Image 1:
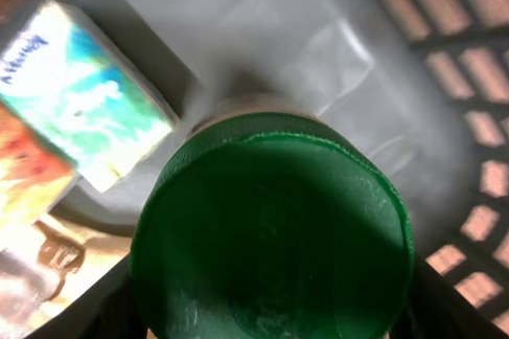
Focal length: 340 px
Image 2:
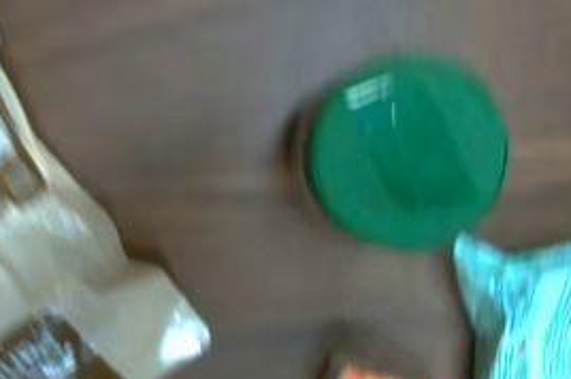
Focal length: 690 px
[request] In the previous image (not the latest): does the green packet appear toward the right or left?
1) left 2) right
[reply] 1)
